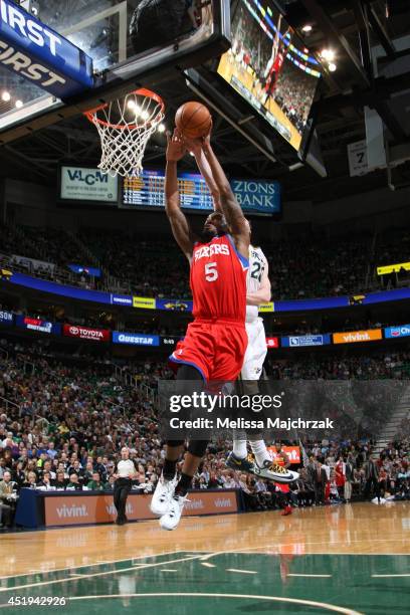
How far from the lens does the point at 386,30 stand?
7754mm

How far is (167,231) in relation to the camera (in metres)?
38.2

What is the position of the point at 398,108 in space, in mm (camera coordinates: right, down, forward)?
(2357, -2430, 7895)

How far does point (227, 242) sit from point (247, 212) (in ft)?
71.8

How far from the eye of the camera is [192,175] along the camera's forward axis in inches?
940

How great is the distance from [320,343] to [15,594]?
1187 inches

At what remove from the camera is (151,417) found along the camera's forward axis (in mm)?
27047

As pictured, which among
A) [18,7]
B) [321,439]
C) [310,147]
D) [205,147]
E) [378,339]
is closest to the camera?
[205,147]

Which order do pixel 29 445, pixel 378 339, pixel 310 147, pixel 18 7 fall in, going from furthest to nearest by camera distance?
1. pixel 378 339
2. pixel 29 445
3. pixel 310 147
4. pixel 18 7

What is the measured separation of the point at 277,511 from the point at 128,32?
13810mm

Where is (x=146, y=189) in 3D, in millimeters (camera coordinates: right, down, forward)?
(-2125, -4268, 23422)

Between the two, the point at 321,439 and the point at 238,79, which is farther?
the point at 321,439

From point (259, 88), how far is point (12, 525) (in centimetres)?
963

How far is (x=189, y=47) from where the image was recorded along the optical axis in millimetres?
5250

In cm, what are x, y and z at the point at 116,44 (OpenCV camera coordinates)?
(-82, -241, 594)

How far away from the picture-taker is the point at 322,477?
2027 centimetres

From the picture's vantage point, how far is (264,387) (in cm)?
668

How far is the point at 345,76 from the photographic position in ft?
26.2

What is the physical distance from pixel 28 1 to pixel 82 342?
90.9 ft

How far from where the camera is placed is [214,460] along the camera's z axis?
1845cm

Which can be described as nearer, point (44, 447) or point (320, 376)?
point (44, 447)

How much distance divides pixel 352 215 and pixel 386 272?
18.5ft

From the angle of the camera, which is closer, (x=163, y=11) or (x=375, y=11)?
(x=163, y=11)
